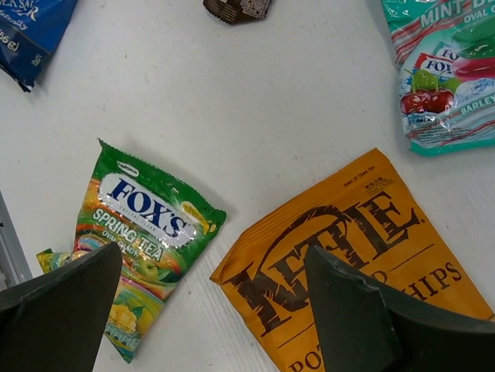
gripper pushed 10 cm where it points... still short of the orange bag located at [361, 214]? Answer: no
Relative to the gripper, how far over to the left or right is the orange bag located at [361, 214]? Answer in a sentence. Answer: The lateral move that lines the hand up with the orange bag located at [361, 214] is 10.7 cm right.
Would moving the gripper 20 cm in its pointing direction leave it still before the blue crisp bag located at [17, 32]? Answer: yes
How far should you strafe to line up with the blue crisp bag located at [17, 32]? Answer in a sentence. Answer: Seen from the wrist camera, the blue crisp bag located at [17, 32] is offset from the fingertips by 20.3 cm left.
